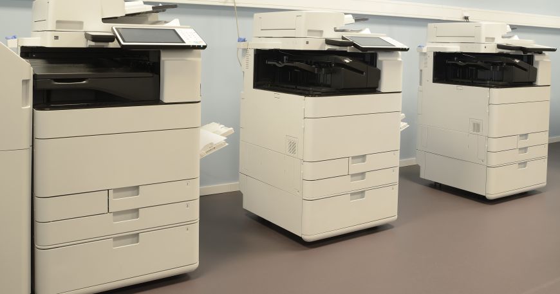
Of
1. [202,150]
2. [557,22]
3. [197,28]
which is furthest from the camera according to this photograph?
[557,22]

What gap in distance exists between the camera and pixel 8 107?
1.91 meters

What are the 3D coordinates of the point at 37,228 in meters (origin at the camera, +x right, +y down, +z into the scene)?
(-0.89, 0.30, 2.09)

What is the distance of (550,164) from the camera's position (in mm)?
4996

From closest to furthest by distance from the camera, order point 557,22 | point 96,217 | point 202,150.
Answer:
1. point 96,217
2. point 202,150
3. point 557,22

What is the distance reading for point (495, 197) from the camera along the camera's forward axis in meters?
3.71

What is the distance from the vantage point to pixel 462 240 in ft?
9.95

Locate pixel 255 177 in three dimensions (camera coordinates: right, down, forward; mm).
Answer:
(-136, 170, 3217)

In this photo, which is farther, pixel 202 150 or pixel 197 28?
pixel 197 28

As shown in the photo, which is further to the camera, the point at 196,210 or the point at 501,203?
the point at 501,203

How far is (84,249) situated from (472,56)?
2833 mm

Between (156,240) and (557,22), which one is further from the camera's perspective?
(557,22)

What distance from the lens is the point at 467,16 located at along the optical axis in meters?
5.00

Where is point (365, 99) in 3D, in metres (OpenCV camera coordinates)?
(0.44, -0.24, 2.92)

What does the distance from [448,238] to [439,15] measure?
243cm

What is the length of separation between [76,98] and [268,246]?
4.01ft

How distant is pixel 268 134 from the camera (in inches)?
121

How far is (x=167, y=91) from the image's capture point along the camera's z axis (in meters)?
2.26

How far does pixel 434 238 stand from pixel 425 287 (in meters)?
0.67

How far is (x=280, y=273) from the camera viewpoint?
8.39 ft

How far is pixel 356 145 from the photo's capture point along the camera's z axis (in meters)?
2.94

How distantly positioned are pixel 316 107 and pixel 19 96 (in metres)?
1.34

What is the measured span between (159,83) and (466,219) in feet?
6.78
